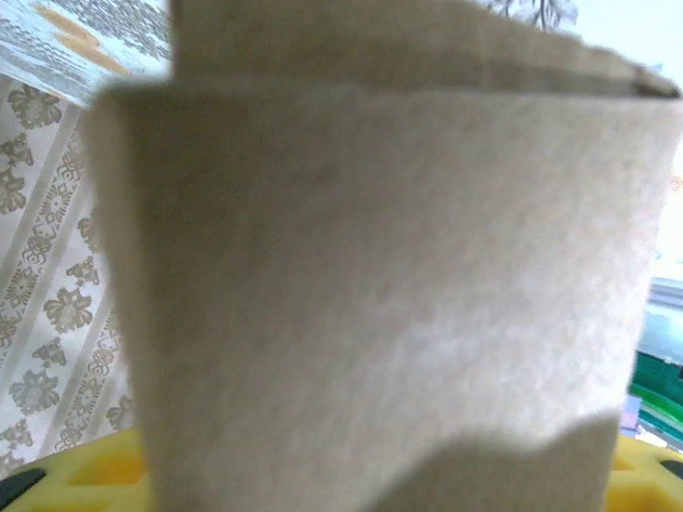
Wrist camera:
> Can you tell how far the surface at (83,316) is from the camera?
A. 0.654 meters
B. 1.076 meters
A
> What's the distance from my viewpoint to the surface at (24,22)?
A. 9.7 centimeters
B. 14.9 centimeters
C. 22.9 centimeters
C
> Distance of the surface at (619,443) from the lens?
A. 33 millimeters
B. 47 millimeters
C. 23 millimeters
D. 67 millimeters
D
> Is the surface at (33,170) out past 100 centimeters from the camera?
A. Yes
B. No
B
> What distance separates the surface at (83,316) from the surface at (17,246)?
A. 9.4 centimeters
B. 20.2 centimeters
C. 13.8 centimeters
C
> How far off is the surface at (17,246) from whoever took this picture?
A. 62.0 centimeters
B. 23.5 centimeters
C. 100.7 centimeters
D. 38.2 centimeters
A
